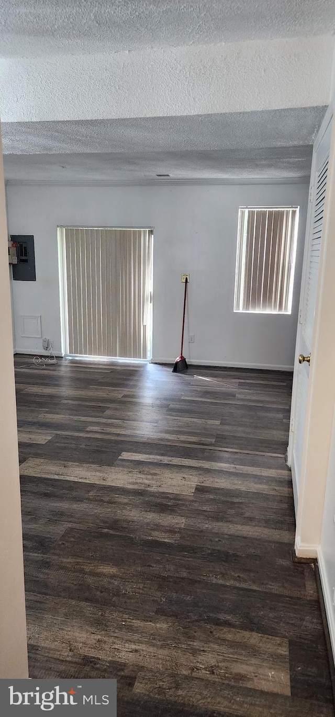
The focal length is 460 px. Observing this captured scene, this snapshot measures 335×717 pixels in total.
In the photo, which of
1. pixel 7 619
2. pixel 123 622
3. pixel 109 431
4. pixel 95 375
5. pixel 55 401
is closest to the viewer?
pixel 7 619

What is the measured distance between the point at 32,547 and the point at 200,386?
10.6 feet

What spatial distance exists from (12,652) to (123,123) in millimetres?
2429

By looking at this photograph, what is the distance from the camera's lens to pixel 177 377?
5.74 m

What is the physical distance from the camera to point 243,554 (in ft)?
7.66

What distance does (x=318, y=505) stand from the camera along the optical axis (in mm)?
2211

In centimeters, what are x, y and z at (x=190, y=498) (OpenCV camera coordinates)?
(15, 88, 287)

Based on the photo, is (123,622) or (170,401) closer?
(123,622)

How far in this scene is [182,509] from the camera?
275cm

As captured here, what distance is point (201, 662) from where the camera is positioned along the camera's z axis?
1707 millimetres

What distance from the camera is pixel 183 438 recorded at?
3820 mm

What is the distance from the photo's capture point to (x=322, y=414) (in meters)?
2.11

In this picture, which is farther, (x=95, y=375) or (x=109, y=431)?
(x=95, y=375)

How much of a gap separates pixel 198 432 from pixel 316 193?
85.0 inches

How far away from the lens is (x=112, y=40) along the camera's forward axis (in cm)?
214

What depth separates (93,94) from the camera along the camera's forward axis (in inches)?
94.0

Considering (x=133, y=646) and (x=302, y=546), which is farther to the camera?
(x=302, y=546)

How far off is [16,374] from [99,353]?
1.24 m

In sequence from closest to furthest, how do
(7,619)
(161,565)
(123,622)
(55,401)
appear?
(7,619)
(123,622)
(161,565)
(55,401)

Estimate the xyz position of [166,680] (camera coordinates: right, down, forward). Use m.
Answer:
(0.00, 1.15, 1.64)

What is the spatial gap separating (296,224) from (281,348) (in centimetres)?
157

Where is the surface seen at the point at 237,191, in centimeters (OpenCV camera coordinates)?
(88, -210, 575)

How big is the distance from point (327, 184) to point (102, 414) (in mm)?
2991
